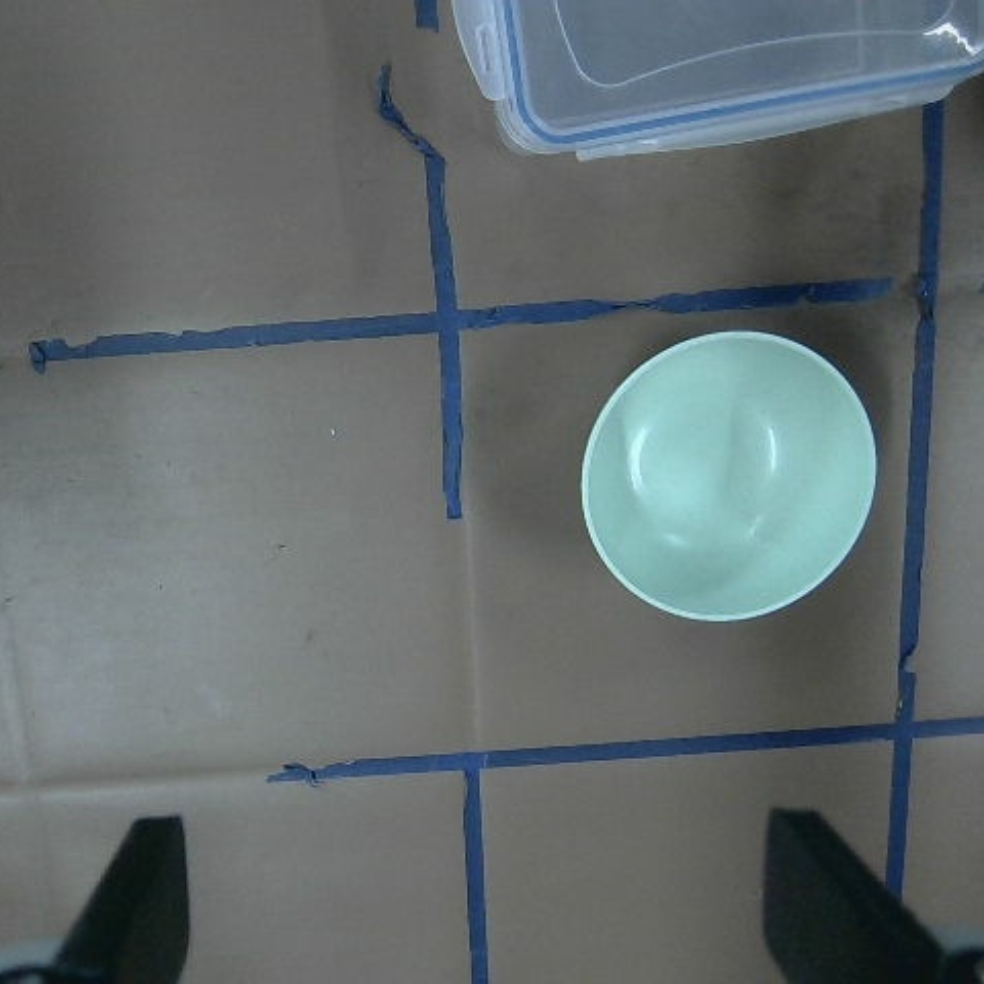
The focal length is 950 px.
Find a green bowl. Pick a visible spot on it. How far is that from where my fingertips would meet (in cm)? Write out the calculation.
Where the fingertips would meet: pixel (472, 841), depth ≈ 16.0 cm
Green bowl: pixel (730, 462), depth ≈ 48.4 cm
Ahead = object depth - fingertip depth = 48.4 - 16.0 = 32.4 cm
Right of the fingertips ≈ 15.4 cm
Down from the fingertips ≈ -7.2 cm
Straight-line distance = √(ahead² + right² + down²) = √(32.4² + 15.4² + (-7.2)²) = 36.6 cm
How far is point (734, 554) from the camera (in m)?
0.480
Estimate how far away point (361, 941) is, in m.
0.547
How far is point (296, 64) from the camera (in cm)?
44.6
